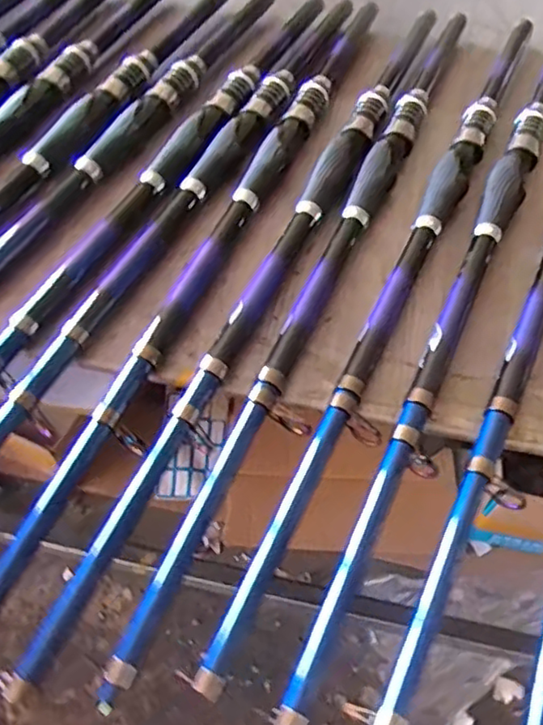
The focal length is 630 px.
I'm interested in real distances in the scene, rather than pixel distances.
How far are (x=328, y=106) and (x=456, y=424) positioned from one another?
35.1cm

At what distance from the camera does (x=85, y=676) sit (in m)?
1.04

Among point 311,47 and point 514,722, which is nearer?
point 311,47

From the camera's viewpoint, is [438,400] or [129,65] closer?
[438,400]

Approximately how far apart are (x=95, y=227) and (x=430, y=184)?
0.910ft

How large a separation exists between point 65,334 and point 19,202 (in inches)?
6.22

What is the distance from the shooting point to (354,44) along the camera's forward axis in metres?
0.68

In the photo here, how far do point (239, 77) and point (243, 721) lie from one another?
3.075 ft

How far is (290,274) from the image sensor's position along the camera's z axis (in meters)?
0.49

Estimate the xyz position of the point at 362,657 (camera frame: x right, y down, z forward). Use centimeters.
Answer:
(15.7, 50.7, 105.0)

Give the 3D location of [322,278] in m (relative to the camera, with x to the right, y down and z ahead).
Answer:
(0.038, -0.062, 0.474)

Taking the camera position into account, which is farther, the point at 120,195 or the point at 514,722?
the point at 514,722

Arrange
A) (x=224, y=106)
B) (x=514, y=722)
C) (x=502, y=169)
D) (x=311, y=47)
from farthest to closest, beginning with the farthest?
(x=514, y=722) → (x=311, y=47) → (x=224, y=106) → (x=502, y=169)

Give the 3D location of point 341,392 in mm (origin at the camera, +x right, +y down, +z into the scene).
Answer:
(46, 20, 416)

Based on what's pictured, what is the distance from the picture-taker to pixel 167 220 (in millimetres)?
514

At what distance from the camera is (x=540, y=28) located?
696 millimetres

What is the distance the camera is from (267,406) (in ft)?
1.35

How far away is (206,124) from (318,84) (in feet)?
0.39

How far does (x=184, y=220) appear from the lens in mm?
520

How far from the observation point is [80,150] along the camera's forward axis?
0.54 meters

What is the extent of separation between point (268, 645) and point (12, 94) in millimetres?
897

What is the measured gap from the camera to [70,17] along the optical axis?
2.327 ft

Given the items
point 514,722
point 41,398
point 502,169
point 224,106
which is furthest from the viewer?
point 514,722
